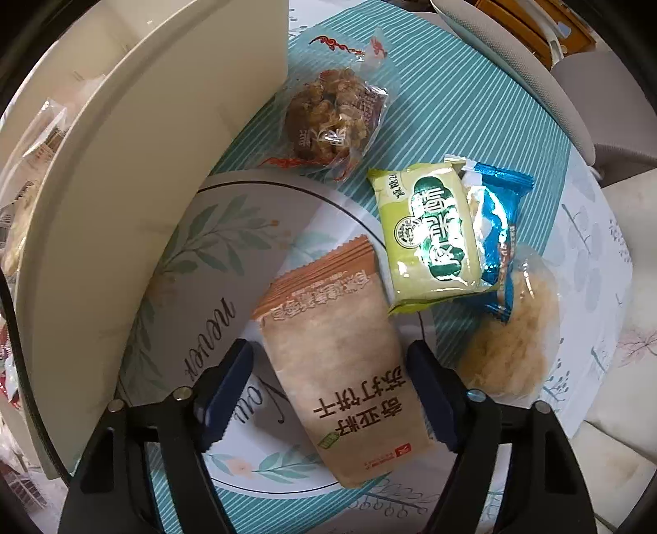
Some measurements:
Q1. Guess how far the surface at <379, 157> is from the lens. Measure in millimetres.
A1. approx. 111 mm

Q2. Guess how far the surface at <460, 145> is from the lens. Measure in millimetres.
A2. approx. 113 mm

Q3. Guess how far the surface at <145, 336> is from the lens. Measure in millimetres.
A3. approx. 108 mm

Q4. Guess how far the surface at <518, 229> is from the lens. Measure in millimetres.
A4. approx. 115 mm

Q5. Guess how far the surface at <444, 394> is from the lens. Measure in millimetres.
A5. approx. 67 mm

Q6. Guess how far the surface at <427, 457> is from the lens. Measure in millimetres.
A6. approx. 114 mm

